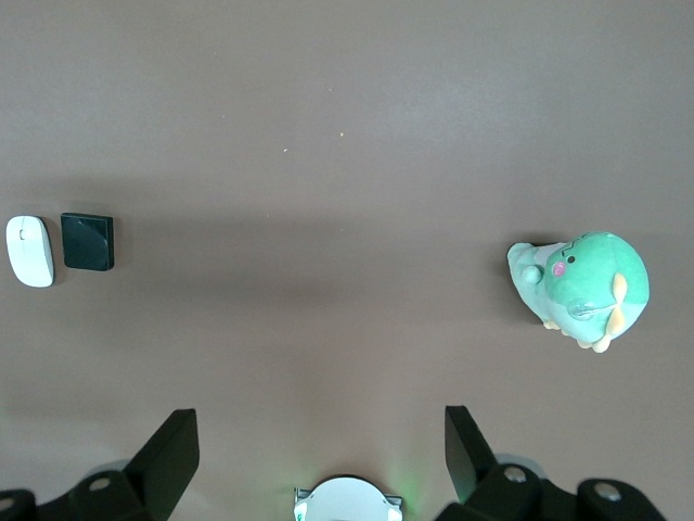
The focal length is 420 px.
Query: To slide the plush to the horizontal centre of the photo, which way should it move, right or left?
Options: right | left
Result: left
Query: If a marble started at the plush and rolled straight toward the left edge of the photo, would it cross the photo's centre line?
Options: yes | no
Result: yes
